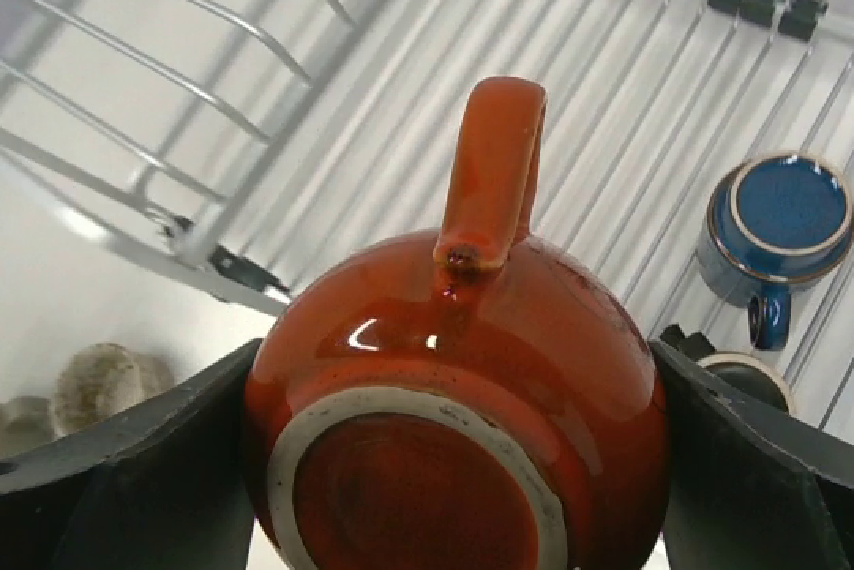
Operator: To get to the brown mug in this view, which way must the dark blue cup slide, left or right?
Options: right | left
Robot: left
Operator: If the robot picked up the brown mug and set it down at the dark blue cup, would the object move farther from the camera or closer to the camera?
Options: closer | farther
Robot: farther
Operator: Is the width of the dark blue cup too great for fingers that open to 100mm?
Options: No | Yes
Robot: No
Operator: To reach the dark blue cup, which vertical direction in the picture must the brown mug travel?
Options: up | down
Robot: up
